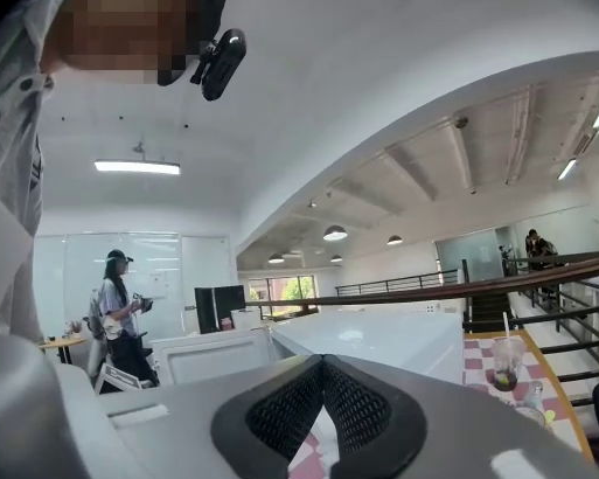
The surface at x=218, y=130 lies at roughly 262 cm from the camera.
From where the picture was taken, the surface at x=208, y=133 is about 263 cm away.
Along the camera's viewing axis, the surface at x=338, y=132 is 145 cm out.
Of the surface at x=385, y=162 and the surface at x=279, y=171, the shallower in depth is the surface at x=279, y=171.
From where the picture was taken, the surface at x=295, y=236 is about 622 cm away.
